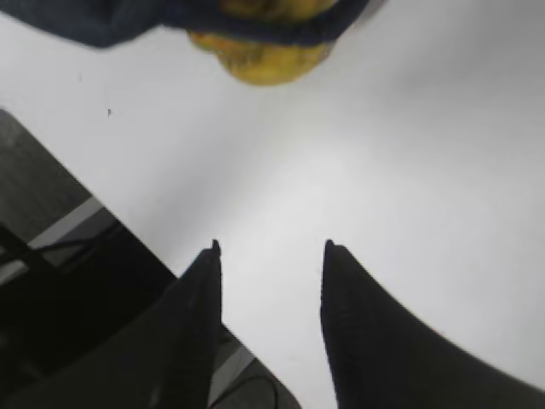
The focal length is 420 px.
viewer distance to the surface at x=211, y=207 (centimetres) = 31
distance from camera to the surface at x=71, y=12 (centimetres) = 15
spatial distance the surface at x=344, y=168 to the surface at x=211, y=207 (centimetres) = 10
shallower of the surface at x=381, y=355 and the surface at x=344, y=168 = surface at x=381, y=355
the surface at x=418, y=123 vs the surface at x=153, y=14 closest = surface at x=153, y=14
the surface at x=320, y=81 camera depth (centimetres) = 27
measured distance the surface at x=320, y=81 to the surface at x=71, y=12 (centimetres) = 16
